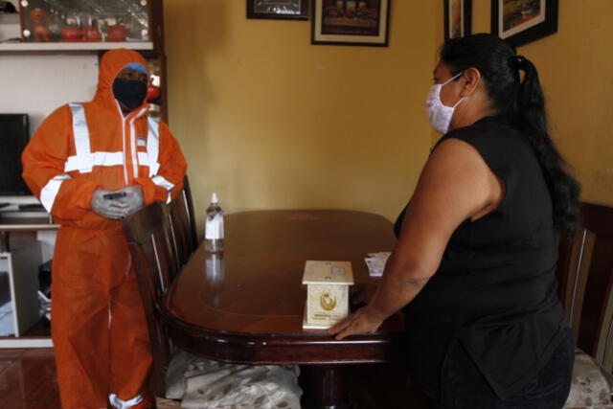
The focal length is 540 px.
Input: Please report the distance between the lens and the hand sanitizer bottle at 214,227.
Output: 6.3 ft
Input: Please report the distance between the lens and the gray latex glove at 107,206.
Output: 6.3 ft
Input: Please report the distance between the lens and the white face mask at 439,108.
Output: 4.2 ft
